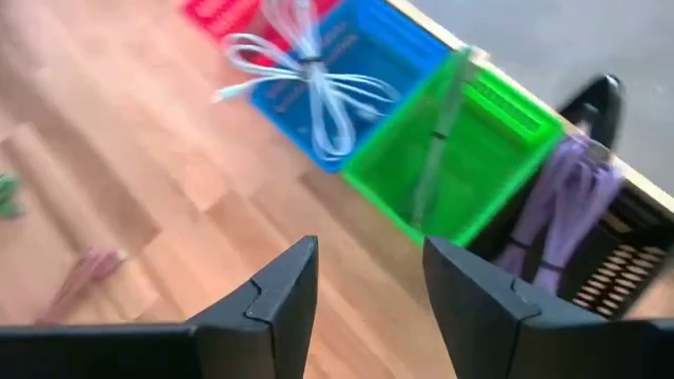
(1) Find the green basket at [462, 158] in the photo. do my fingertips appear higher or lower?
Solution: Lower.
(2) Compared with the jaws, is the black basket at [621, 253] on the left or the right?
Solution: Right.
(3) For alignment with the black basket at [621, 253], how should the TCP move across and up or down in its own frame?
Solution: 20.8 cm to the right; 8.4 cm down.
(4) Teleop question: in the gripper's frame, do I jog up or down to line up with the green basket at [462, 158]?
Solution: Down.
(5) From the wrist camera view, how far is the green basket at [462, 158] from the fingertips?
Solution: ~25.0 cm.
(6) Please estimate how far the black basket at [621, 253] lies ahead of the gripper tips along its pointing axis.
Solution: ~13.7 cm.
